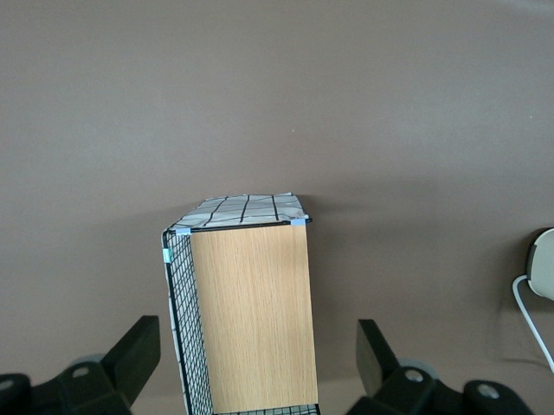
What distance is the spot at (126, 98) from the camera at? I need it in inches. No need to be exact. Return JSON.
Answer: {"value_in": 21}
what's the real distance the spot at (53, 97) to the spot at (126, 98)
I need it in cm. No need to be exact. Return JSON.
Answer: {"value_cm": 12}
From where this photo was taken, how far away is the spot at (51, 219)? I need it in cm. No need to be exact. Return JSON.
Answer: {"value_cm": 57}
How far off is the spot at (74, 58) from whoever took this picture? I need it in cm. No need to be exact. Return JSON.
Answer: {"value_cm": 53}
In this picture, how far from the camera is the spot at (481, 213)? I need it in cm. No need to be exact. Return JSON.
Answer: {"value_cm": 59}
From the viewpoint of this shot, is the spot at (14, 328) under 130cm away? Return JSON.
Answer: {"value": true}
